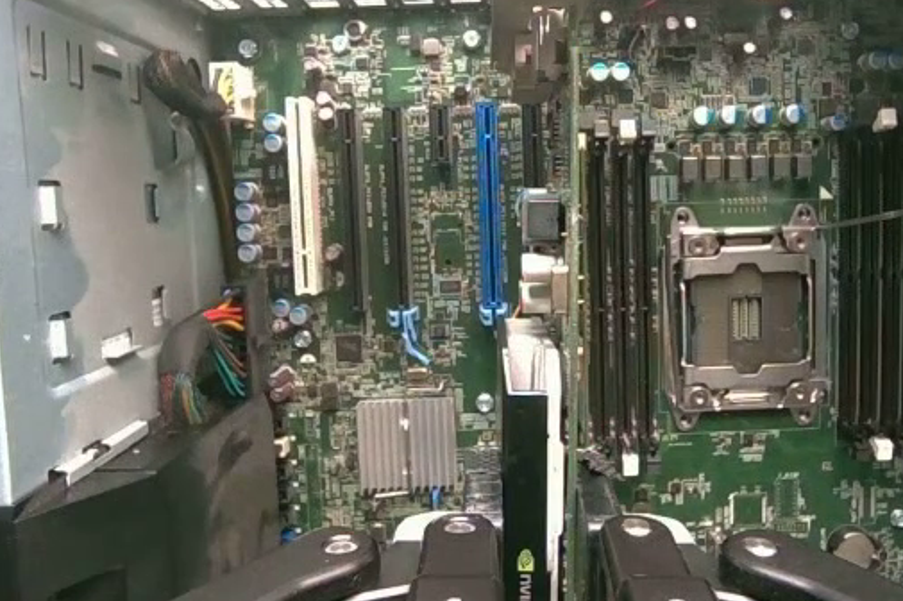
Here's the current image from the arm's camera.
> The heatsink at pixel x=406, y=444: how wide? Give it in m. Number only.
0.044
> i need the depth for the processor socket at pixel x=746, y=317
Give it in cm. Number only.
32.3
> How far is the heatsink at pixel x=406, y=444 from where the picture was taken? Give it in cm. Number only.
32.3
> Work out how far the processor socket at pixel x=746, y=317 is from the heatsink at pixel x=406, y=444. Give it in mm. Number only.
167
